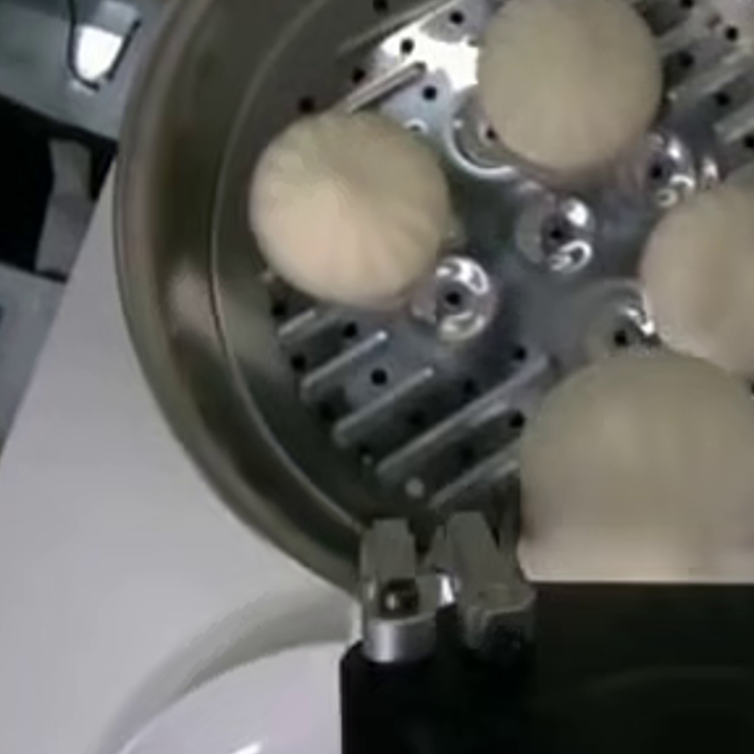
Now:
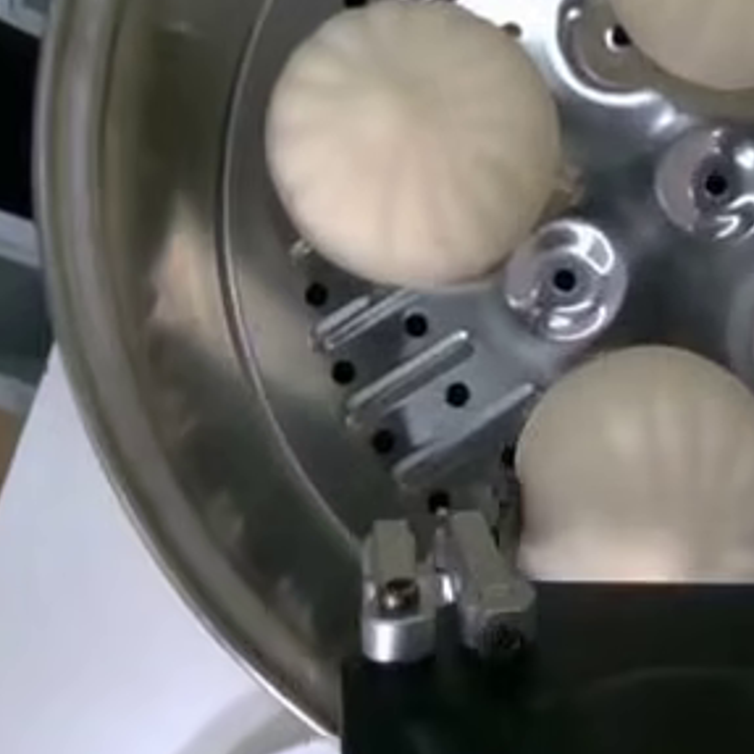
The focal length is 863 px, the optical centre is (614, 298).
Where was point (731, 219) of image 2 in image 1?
[564, 257]
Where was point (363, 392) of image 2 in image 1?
[312, 376]
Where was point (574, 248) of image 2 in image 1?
[459, 276]
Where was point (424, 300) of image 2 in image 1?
[354, 313]
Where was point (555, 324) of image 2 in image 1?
[446, 328]
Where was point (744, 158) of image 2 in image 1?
[575, 216]
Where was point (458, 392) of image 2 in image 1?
[379, 375]
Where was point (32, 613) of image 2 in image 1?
[19, 576]
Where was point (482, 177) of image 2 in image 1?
[396, 231]
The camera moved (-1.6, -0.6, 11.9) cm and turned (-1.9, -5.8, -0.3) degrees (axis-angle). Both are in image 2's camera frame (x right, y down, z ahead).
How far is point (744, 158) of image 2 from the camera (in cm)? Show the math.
In image 1: (575, 216)
Lens distortion: small
Corrected for the turn = (575, 216) rotated by (1.9, 5.8, 0.3) degrees = (663, 187)
Parallax in x = 663 − 744 = -81 px
Pixels from centre = 663 − 614 = 49 px
Depth = (focal length × move right − pixels from centre × move ahead) ÷ parallax = (863 × (-1.6) − 49 × 11.9) ÷ (-81) = (-1380.8 − 583.1) ÷ (-81) = -1963.9 ÷ (-81) = 24.2 cm
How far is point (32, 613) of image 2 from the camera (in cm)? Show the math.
In image 1: (19, 576)
Lens distortion: small
Corrected for the turn = (19, 576) rotated by (1.9, 5.8, 0.3) degrees = (143, 526)
Parallax in x = 143 − 32 = 111 px
Pixels from centre = 143 − 614 = -471 px
Depth = (focal length × move right − pixels from centre × move ahead) ÷ parallax = (863 × (-1.6) − (-471) × 11.9) ÷ 111 = (-1380.8 − (-5604.9)) ÷ 111 = 4224.1 ÷ 111 = 38.1 cm
